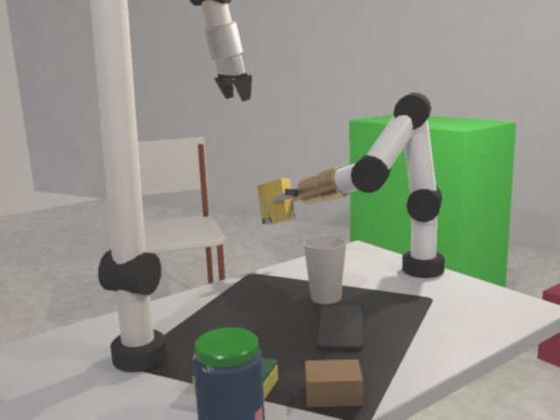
**Question:** Range to the jar seen at (228, 375) (m)?
**Answer:** 0.67 m

**Question:** What distance separates the cup seen at (325, 267) from the box seen at (276, 207) (m)?
**Answer:** 0.26 m

**Question:** Estimate the depth separation of the box seen at (276, 207) relative to the cup seen at (325, 267). Use m.
**Answer:** 0.22 m

**Question:** Please determine how far apart the jar seen at (228, 375) and point (389, 182) are. Use m.
**Answer:** 1.68 m

**Question:** Distance of point (178, 143) from the lens (m)?
**Answer:** 2.77 m

**Question:** What's the depth to point (488, 167) (m)?
**Answer:** 2.06 m

**Question:** Point (448, 401) is how far from the camera (m)?
**Answer:** 2.08 m

**Question:** Please report the distance between the lens and point (409, 323). Use m.
**Answer:** 1.01 m

